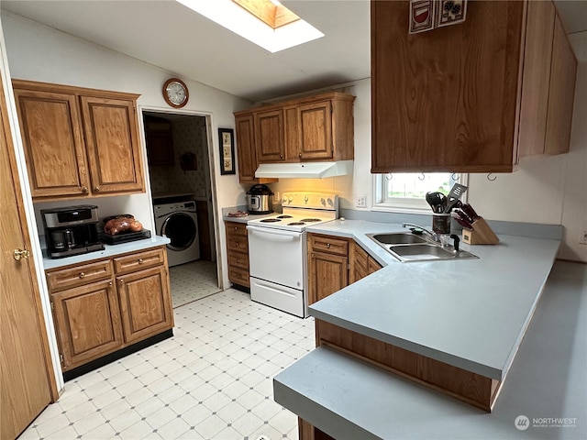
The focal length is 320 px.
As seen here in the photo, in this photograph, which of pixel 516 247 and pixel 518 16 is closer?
pixel 518 16

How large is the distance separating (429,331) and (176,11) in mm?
2384

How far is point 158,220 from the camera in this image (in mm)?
4504

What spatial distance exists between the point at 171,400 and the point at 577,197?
9.43ft

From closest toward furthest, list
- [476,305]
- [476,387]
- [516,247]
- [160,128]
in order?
[476,387] → [476,305] → [516,247] → [160,128]

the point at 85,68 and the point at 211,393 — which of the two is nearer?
the point at 211,393

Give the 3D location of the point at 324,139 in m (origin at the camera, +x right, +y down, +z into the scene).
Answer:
(0.29, -0.76, 3.05)

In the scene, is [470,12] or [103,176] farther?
[103,176]

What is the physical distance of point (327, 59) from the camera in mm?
2682

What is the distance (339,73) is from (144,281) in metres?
2.49

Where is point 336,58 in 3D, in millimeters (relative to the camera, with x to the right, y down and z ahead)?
(350, -1330, 2650)

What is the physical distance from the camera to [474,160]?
1087 millimetres

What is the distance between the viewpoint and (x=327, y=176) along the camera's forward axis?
3.03m

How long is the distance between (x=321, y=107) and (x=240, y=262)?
6.35 ft

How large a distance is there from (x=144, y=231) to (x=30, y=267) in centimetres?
91

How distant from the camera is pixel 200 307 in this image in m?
3.47

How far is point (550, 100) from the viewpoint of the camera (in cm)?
141

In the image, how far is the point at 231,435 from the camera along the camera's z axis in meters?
1.79

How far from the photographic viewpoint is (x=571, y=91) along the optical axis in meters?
1.91

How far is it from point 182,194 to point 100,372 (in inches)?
118

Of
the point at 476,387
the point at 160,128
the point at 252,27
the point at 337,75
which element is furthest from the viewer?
the point at 160,128

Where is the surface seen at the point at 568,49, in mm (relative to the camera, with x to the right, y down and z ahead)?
(1401, -868, 1646)

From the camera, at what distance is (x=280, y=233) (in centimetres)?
315
